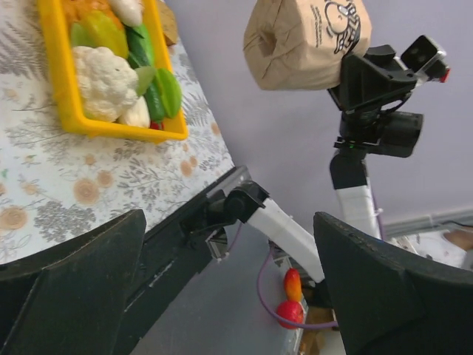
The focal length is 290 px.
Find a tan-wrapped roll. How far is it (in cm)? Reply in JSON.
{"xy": [298, 40], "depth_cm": 28.5}
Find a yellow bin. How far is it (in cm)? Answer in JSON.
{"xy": [75, 122], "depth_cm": 40.0}
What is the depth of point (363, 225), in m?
0.516
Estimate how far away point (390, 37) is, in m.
0.655
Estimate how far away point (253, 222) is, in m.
0.603
